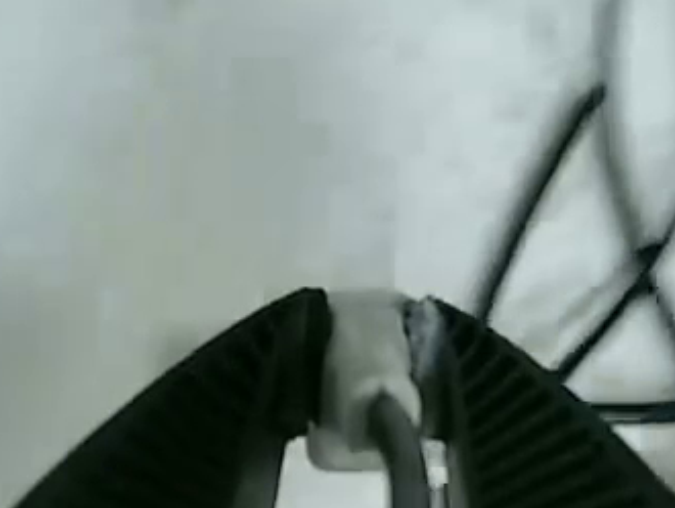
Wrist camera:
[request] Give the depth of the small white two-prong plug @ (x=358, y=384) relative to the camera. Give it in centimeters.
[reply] 12.1
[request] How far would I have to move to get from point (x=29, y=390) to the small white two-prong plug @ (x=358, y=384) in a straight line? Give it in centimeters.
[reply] 11.3
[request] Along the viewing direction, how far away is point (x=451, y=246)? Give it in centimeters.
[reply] 22.3
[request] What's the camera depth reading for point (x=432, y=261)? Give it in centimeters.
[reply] 22.2
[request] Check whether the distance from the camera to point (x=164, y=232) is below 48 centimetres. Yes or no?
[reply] Yes
